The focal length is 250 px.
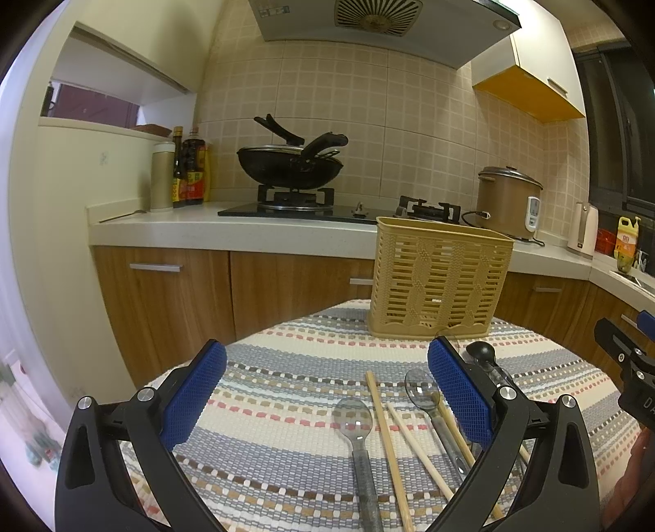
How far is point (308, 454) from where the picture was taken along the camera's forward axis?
158mm

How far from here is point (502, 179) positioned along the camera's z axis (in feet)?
2.227

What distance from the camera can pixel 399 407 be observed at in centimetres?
20.7

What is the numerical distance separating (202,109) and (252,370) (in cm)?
109.8

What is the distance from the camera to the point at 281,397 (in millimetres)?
216

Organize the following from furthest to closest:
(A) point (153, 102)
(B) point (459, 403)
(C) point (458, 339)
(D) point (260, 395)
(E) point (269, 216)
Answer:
(A) point (153, 102)
(E) point (269, 216)
(C) point (458, 339)
(D) point (260, 395)
(B) point (459, 403)

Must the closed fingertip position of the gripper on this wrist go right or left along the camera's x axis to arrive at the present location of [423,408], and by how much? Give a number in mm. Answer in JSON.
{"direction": "right", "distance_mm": 92}

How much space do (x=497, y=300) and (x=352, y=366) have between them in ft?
0.727

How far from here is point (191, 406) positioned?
7.0 cm

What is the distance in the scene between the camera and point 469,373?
7.4 cm

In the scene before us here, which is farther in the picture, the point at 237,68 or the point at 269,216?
the point at 237,68

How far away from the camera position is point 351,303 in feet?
1.344

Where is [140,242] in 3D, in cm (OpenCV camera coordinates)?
(-39.0, -6.1, 41.7)

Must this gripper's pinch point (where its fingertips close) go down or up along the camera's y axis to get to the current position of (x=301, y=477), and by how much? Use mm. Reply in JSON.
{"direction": "down", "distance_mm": 116}

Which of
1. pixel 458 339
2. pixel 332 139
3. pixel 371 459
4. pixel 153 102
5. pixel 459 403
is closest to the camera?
pixel 459 403

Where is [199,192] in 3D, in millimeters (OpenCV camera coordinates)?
(-461, -285, 797)

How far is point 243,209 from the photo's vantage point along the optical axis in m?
0.568

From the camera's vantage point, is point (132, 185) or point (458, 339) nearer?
point (458, 339)

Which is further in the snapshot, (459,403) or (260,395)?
(260,395)

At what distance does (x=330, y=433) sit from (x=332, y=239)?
0.314 metres

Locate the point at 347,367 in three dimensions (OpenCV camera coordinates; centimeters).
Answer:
(2.3, 10.5, 26.3)

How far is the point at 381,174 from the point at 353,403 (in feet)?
3.049

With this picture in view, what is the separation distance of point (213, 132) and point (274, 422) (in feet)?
3.548

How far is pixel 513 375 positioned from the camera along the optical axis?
227 mm

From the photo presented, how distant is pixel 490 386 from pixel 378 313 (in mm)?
247

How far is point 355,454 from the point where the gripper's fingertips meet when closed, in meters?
0.115

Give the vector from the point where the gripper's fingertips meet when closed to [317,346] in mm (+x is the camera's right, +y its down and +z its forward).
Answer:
(-12, 56, 165)
